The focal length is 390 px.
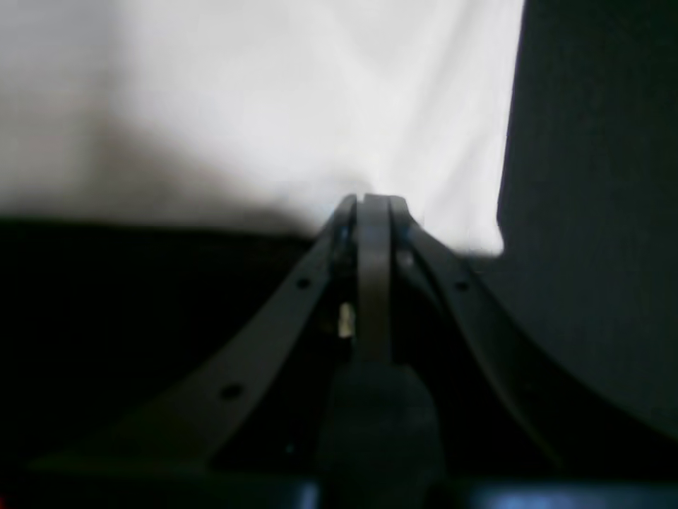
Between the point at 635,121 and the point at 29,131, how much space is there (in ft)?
0.628

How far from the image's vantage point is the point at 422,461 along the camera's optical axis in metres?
0.143

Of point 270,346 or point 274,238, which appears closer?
point 270,346

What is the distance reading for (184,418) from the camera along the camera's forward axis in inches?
2.14

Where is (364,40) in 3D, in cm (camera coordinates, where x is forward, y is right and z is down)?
(11.9, 0.8, -6.6)

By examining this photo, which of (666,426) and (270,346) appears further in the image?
(666,426)

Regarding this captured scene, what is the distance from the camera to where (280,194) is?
0.125 meters

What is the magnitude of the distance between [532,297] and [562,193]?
39mm

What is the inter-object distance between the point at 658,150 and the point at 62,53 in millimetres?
193

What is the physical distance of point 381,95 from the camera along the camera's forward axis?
122 millimetres

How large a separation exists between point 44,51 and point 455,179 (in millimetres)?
124

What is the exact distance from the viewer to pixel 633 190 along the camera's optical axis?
0.130m

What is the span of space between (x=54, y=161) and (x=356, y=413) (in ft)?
0.400

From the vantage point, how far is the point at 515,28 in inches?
4.72

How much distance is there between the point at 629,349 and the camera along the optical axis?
0.142m

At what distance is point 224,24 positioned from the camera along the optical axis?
0.116m

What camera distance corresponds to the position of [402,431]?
0.140 metres

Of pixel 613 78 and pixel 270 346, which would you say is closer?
pixel 270 346

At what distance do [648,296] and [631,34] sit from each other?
95 mm

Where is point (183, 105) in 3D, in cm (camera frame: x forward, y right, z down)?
(11.9, -4.5, -4.4)

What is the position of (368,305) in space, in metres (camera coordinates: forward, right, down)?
(0.094, 0.007, 0.012)
